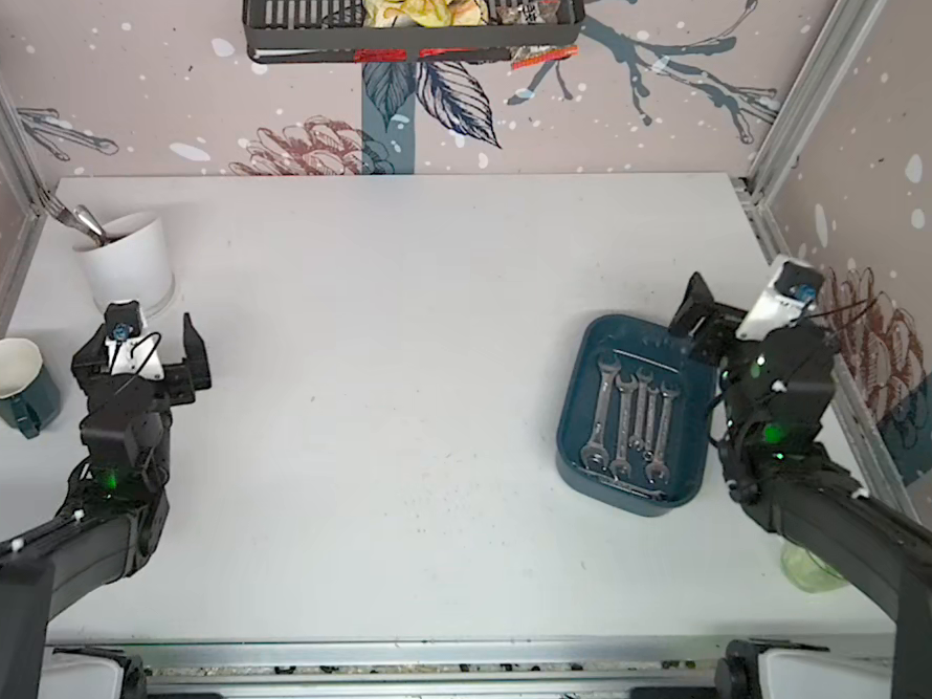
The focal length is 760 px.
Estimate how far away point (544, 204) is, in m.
1.213
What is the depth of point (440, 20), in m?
0.878
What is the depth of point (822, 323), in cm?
111.7
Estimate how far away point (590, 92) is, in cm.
118.1
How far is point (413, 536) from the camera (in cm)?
87.7
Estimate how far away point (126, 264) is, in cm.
98.6
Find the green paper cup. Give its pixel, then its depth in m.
(8, 373), 0.934 m
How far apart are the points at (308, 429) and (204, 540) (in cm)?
18.1
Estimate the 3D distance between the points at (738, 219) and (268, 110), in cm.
76.1
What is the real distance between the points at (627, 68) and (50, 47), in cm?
85.3
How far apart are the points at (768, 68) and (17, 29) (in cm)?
109.7
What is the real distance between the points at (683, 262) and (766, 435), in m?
0.497
